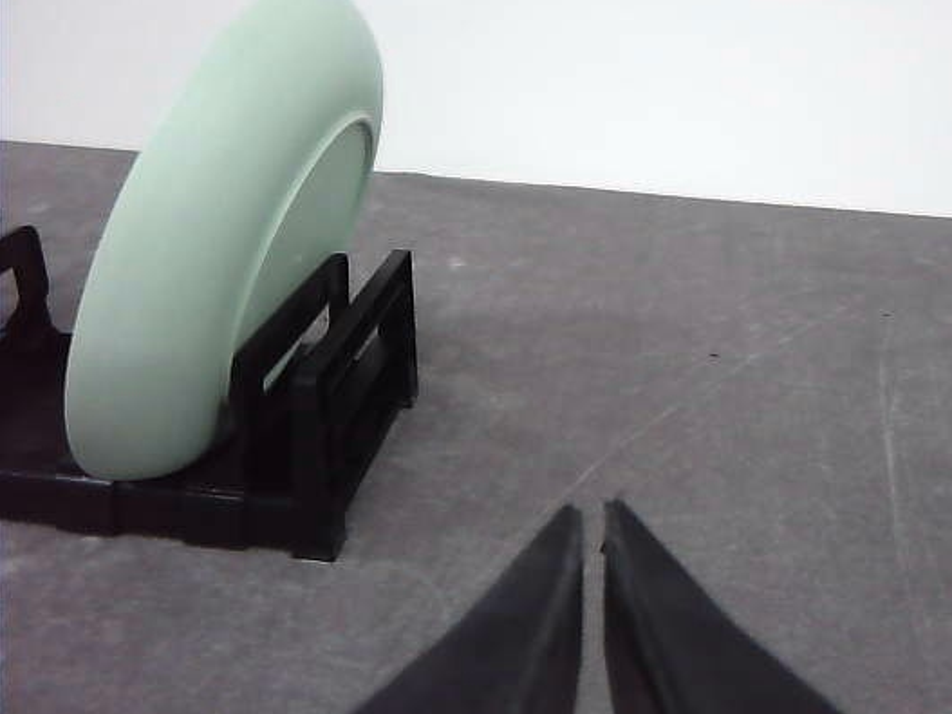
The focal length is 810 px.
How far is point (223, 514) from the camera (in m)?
0.30
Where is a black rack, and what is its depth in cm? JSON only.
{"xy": [277, 483], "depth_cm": 30.7}
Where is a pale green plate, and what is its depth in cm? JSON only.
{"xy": [241, 194], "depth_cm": 23.7}
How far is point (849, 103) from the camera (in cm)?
66.2
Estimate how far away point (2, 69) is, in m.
0.68
